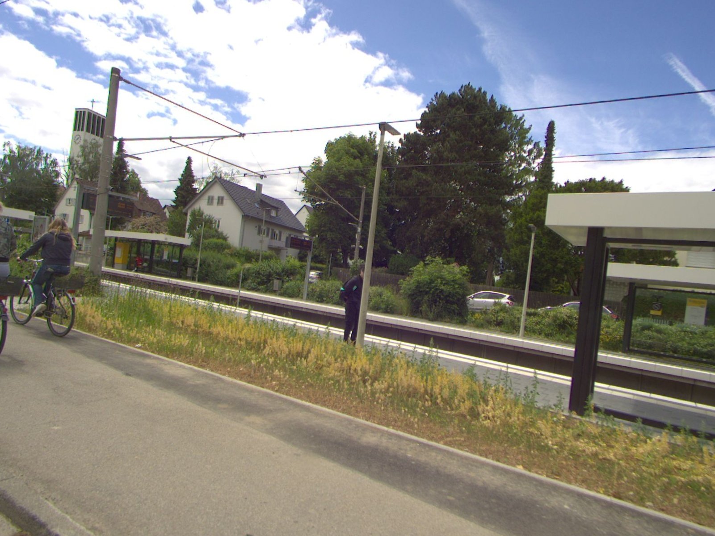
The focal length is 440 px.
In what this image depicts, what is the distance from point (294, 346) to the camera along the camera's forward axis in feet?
22.6

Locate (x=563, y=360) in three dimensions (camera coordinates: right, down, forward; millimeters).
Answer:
(6779, 2939, 14678)

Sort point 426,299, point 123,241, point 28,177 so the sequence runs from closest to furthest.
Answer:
point 426,299
point 123,241
point 28,177

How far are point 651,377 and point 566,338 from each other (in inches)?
148

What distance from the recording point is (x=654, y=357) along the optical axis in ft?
50.1

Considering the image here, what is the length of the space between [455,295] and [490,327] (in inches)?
84.3

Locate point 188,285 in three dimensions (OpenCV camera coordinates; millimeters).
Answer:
(-9826, 987, 25334)

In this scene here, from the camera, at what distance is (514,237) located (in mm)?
26875

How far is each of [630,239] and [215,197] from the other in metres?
51.8

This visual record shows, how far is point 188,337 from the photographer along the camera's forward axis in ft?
22.2

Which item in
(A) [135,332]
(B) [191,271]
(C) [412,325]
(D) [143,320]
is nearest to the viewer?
(A) [135,332]

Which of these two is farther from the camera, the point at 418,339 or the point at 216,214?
the point at 216,214

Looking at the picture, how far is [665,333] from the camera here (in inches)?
621

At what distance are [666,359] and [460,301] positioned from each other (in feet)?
25.8

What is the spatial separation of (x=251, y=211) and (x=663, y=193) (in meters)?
50.3

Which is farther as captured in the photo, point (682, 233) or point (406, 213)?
point (406, 213)

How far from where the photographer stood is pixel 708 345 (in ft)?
48.8

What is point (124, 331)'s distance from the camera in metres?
7.38

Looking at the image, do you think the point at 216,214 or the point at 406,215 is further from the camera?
the point at 216,214

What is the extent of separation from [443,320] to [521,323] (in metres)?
3.26

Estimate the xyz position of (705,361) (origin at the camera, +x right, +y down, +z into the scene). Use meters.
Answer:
(11.03, 2.86, 14.25)

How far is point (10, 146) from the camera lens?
77.9 m

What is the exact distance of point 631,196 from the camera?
18.0ft
